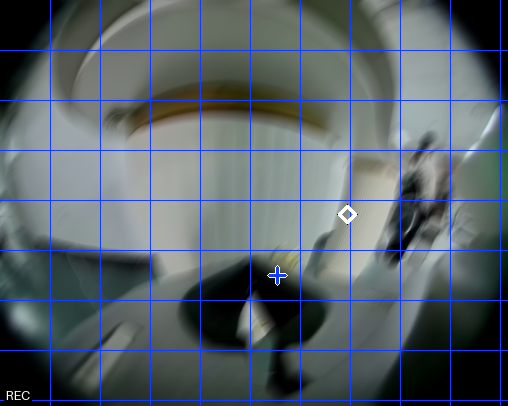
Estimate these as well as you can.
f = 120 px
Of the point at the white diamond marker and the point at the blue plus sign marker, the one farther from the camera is the point at the white diamond marker.
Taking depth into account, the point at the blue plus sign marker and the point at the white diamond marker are 688 millimeters apart.
